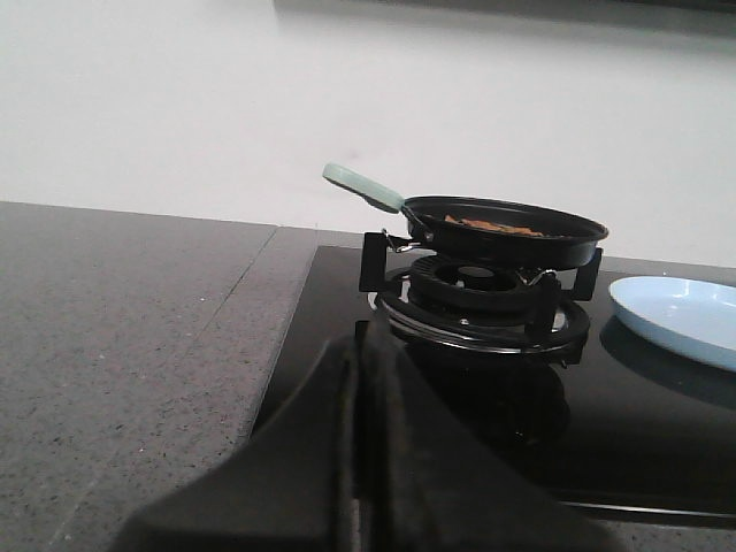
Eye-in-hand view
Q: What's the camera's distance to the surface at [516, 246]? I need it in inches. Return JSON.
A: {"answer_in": 15.4}
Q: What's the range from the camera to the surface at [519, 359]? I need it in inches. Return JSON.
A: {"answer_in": 15.8}
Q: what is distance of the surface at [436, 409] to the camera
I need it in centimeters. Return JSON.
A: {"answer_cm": 9.0}
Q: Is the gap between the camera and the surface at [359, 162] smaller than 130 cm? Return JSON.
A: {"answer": true}
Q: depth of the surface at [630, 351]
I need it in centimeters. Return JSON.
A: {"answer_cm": 43.6}
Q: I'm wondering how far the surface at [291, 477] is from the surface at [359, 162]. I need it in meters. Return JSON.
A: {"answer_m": 0.678}
